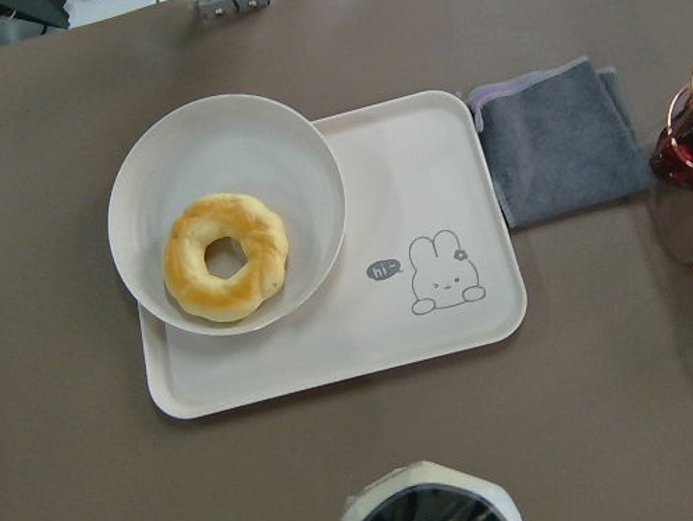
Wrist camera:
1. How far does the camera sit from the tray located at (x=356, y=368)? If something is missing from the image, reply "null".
50.7 centimetres
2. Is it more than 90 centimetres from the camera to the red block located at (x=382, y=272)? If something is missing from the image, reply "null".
null
